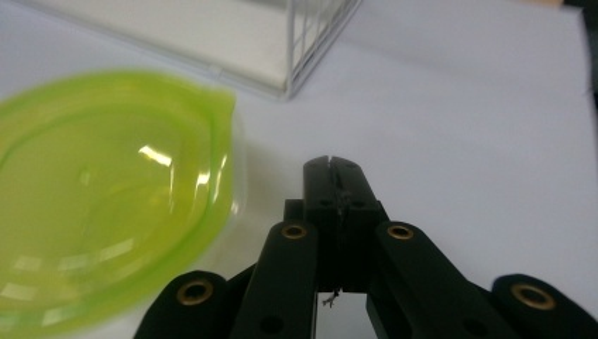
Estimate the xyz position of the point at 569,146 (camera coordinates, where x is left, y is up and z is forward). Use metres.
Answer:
(-0.174, 0.015, 0.195)

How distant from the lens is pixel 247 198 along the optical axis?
6.62 inches

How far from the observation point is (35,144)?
6.25 inches

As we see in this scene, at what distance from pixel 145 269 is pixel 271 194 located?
0.07m

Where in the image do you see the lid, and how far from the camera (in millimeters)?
[106, 197], 148 millimeters

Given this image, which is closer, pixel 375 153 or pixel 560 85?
pixel 375 153

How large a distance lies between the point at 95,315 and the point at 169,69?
171 mm

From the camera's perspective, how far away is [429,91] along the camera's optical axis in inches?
8.60

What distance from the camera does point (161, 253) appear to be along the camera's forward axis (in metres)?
0.13

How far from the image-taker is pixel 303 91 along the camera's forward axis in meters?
0.21

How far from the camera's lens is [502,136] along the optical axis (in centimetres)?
19.8

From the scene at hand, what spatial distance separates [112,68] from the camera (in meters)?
0.23

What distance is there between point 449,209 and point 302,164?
85 mm

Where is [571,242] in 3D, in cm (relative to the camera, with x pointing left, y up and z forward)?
(-14.3, -3.8, 15.9)

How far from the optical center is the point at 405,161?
185 millimetres

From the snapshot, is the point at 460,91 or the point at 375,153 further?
the point at 460,91

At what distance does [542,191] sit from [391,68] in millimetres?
126

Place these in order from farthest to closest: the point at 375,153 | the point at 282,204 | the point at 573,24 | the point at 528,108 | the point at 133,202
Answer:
the point at 573,24 → the point at 528,108 → the point at 375,153 → the point at 282,204 → the point at 133,202
